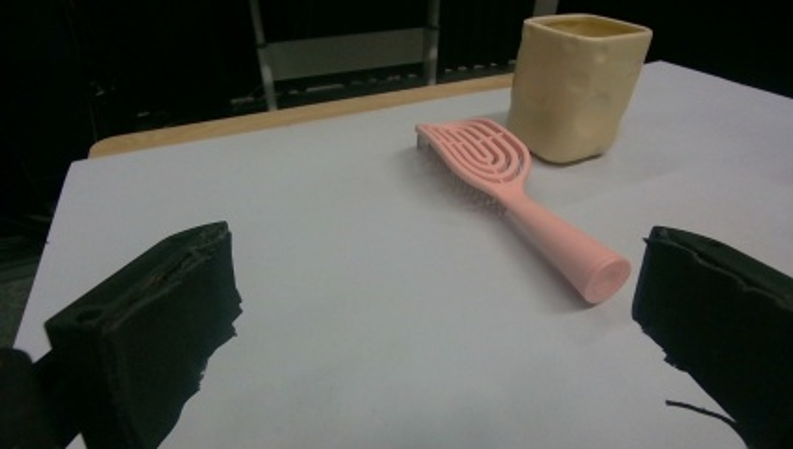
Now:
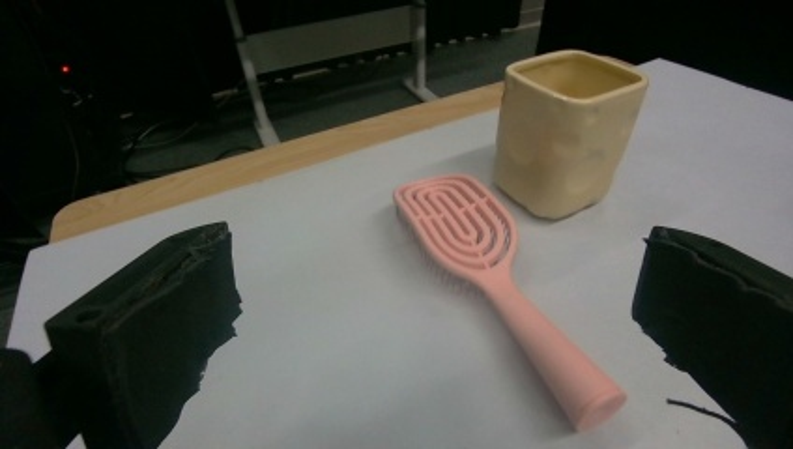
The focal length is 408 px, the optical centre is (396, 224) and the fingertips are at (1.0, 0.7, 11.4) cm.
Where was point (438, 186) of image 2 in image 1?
[457, 126]
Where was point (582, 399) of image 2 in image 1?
[588, 266]
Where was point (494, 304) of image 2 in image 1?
[508, 212]
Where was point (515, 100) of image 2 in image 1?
[532, 45]
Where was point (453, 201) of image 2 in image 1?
[471, 135]
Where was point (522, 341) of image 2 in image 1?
[534, 239]
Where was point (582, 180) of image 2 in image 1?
[590, 123]
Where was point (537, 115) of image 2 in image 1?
[552, 56]
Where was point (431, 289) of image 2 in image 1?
[448, 207]
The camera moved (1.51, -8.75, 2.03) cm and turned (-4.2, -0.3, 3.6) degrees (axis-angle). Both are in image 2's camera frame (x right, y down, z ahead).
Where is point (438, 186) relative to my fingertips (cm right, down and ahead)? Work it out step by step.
Match in image 1: (457, 126)
Lens distortion: small
Corrected for the turn = (457, 126) rotated by (4.2, 0.3, -3.6) degrees = (453, 90)
Parallax in y = 90 - 186 = -96 px
Pixels from centre = 90 - 224 = -134 px
Depth = (focal length * move down - pixels from centre * move ahead) / parallax = (408 * (-8.75) - (-134) * 2.03) / (-96) = (-3570 - (-272.02)) / (-96) = -3297.98 / (-96) = 34.4 cm
Right of the camera = (x - centre x) * depth / focal length = (438 - 396) * 34.4 / 408 = 3.5 cm
Down from the camera = (y - centre y) * depth / focal length = (186 - 224) * 34.4 / 408 = -3.2 cm
From the fingertips = (right, down, depth) - fingertips = (3.5, -3.2, 34.4) - (1.0, 0.7, 11.4) = (2.5, -3.9, 23.0) cm
Between the fingers? no
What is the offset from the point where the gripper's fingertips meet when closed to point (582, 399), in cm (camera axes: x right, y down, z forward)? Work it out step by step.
Match in image 1: (588, 266)
Lens distortion: small
Corrected for the turn = (588, 266) rotated by (4.2, 0.3, -3.6) degrees = (591, 224)
Parallax in y = 224 - 399 = -175 px
Pixels from centre = 224 - 224 = 0 px
Depth = (focal length * move down - pixels from centre * move ahead) / parallax = (408 * (-8.75) - 0 * 2.03) / (-175) = (-3570 - 0) / (-175) = -3570 / (-175) = 20.4 cm
Right of the camera = (x - centre x) * depth / focal length = (582 - 396) * 20.4 / 408 = 9.3 cm
Down from the camera = (y - centre y) * depth / focal length = (399 - 224) * 20.4 / 408 = 8.7 cm
From the fingertips = (right, down, depth) - fingertips = (9.3, 8.7, 20.4) - (1.0, 0.7, 11.4) = (8.3, 8.0, 9.0) cm
Between the fingers? no
